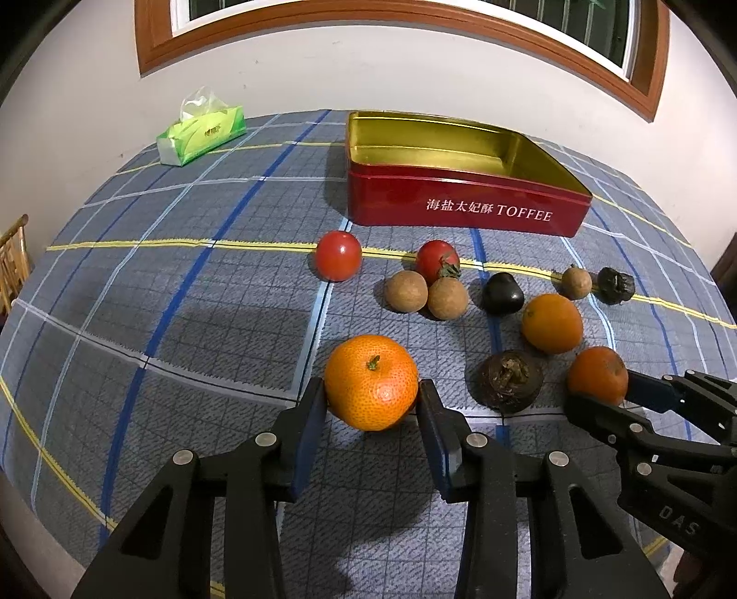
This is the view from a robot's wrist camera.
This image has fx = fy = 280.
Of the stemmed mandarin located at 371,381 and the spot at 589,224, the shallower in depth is the stemmed mandarin located at 371,381.
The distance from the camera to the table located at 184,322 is 15.4 cm.
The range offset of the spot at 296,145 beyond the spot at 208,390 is 19.7 cm.
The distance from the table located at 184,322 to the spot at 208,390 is 5.4 cm.
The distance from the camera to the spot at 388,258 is 19.1 cm.
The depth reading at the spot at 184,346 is 14.4 cm.
